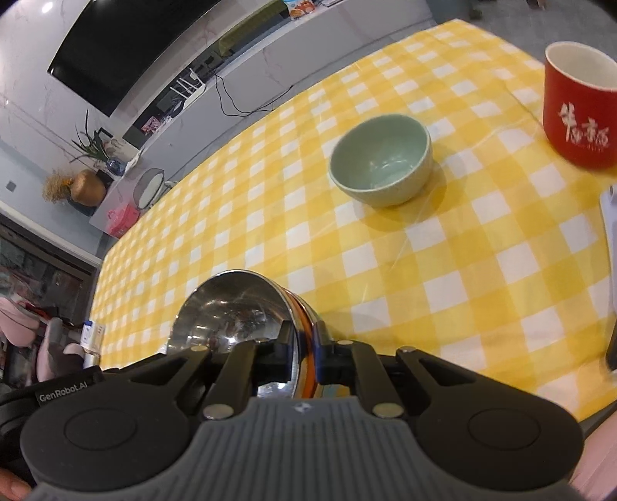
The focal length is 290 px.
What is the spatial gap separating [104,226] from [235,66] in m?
1.842

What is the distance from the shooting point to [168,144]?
1627mm

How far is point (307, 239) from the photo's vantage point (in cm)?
30.3

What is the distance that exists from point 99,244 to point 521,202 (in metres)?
3.005

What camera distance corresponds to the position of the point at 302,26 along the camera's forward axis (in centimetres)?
112.2

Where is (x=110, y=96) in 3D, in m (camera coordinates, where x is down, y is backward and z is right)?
(-1.090, -1.361, -1.282)

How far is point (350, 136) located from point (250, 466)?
0.906ft

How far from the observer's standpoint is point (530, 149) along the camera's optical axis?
0.632 ft

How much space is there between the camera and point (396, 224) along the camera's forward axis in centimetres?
25.0

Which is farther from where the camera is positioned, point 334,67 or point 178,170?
point 178,170

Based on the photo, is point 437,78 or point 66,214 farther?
point 66,214

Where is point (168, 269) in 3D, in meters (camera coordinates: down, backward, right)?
(0.017, -0.457, -0.232)

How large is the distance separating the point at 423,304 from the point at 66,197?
9.134 feet

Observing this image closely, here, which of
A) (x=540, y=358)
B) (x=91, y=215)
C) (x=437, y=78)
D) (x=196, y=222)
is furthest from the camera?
(x=91, y=215)

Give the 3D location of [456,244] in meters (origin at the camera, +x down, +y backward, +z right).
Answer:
(-0.013, -0.209, 0.123)

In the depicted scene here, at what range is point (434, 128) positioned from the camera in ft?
0.877

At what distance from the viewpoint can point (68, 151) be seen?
1.657 m

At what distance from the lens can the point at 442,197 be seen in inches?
9.18

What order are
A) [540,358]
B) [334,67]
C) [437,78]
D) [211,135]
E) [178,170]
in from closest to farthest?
1. [540,358]
2. [437,78]
3. [334,67]
4. [211,135]
5. [178,170]

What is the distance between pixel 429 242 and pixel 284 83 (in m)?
1.551

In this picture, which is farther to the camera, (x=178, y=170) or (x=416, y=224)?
(x=178, y=170)

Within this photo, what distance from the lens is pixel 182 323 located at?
0.599 feet

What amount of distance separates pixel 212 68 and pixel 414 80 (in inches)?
64.79
